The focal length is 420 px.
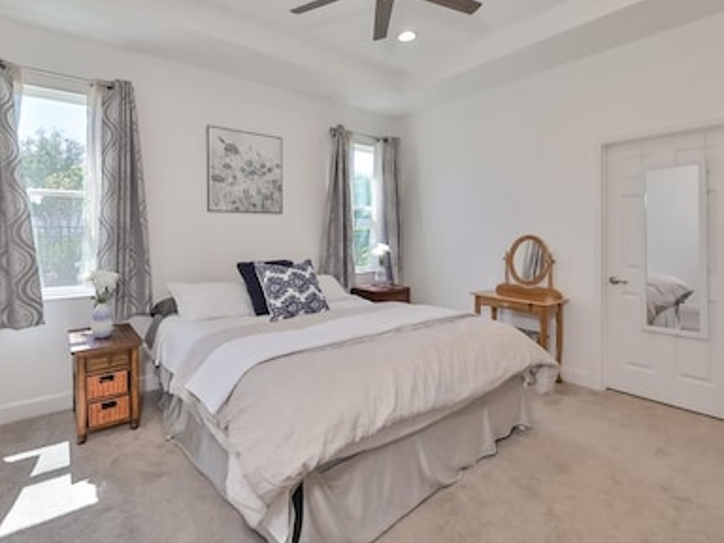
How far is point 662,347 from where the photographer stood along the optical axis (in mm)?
3486

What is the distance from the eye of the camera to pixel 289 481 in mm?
1545

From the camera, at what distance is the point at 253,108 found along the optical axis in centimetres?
368

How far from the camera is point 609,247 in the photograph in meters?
3.68

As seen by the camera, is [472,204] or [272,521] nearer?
[272,521]

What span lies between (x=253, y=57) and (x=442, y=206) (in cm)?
256

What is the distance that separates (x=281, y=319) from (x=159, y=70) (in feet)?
7.38

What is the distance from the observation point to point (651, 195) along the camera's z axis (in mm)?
3391

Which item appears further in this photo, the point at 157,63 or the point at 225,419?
the point at 157,63

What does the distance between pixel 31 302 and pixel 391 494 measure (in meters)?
2.46

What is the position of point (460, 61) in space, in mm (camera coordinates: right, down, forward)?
(852, -1899, 3644)

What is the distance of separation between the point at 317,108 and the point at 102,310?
2813 mm

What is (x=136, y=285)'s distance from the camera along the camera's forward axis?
118 inches

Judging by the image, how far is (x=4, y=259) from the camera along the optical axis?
2.42m

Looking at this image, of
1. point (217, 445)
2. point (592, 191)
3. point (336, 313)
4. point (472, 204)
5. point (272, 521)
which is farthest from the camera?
point (472, 204)

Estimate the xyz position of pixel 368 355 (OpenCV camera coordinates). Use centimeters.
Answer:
(1, 38, 208)

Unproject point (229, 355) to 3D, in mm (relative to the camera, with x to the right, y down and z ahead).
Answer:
(-671, 395, 2045)

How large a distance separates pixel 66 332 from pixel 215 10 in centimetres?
257

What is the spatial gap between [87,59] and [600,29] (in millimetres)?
3731

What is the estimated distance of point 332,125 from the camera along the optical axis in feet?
14.2

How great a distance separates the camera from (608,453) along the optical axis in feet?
8.88

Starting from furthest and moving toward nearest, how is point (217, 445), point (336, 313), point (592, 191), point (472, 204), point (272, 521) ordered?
point (472, 204)
point (592, 191)
point (336, 313)
point (217, 445)
point (272, 521)
